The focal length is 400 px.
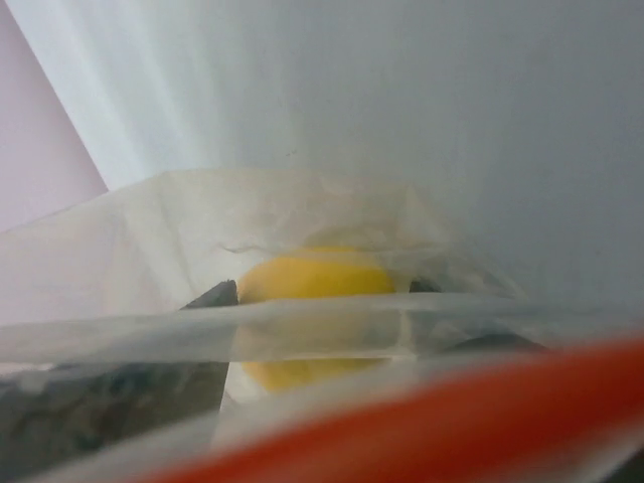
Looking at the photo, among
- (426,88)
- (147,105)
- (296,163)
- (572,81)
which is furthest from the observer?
(147,105)

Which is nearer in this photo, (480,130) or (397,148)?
(480,130)

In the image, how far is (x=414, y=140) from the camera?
0.403ft

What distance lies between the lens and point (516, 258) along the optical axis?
0.376 ft

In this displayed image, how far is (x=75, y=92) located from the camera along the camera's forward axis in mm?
395

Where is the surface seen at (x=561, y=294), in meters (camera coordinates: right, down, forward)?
(0.067, 0.016, 0.109)

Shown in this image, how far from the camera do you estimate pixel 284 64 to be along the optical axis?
0.500 ft

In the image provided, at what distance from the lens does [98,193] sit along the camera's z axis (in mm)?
582

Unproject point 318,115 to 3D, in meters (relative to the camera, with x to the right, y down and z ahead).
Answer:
(-0.002, -0.048, 0.151)

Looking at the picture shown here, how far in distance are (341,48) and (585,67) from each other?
0.072 metres

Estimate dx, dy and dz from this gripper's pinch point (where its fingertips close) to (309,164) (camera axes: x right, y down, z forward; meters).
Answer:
(-0.005, -0.049, 0.020)

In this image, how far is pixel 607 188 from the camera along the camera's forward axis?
0.293ft

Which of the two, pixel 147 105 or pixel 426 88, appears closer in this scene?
pixel 426 88

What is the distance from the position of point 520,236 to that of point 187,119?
203mm

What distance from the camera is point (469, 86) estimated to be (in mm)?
103

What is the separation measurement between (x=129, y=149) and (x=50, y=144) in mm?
267

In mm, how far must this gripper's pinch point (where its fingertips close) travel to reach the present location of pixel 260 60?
95

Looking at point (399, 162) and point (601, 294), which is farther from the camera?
point (399, 162)

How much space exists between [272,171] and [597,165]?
0.455 feet

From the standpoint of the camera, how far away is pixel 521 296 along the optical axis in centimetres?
11.9

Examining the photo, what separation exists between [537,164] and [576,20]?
1.25 inches

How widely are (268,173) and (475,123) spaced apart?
11.5 centimetres

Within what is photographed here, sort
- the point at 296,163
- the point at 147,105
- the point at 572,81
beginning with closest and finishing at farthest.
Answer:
the point at 572,81 → the point at 296,163 → the point at 147,105

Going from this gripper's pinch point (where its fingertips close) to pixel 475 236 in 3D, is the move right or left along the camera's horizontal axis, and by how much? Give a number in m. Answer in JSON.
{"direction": "right", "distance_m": 0.049}

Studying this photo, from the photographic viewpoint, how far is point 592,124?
86mm

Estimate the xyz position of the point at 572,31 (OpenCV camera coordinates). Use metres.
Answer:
(0.053, -0.044, 0.083)

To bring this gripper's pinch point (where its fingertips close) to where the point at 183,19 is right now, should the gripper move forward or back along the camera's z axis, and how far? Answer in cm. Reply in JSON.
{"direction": "forward", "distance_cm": 4.1}
